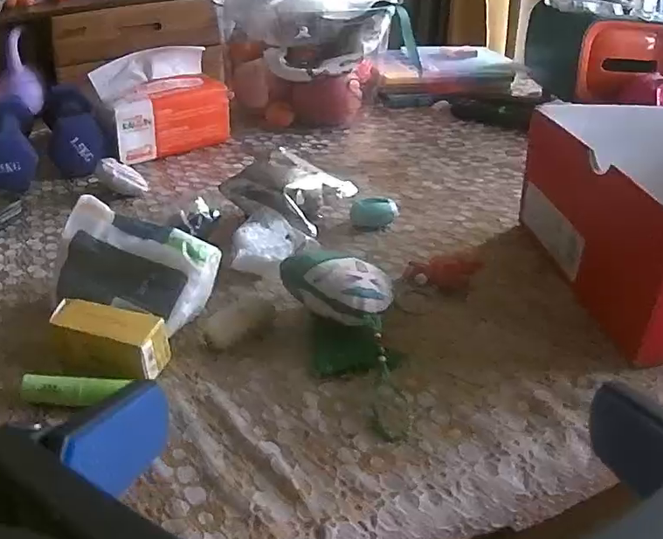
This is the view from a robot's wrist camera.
Say the depth of the green tube at x=71, y=388. Answer: 0.349 metres
What depth does the camera see the tissue box at x=171, y=115 at? Answer: 0.635 metres
Estimate, in the real 3D scene, the distance from the red toy at x=442, y=272 to the green-and-white plush charm at x=341, y=286. Answer: 0.099 metres
